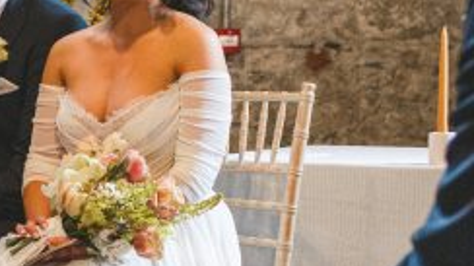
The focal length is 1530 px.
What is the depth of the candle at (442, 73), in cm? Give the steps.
Endpoints: (444, 25), (442, 133)
Actual size ~ 26.2 cm
Size in pixels = sqrt((444 - 442)**2 + (133 - 25)**2) = 108 px
Depth = focal length * actual size / size in pixels = 1530 * 26.2 / 108 = 371.2 cm
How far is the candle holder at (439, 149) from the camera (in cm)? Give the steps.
Endpoints: (441, 131), (433, 166)
Actual size ~ 9.2 cm
Size in pixels = sqrt((441 - 433)**2 + (166 - 131)**2) = 36 px
Depth = focal length * actual size / size in pixels = 1530 * 9.2 / 36 = 391.0 cm
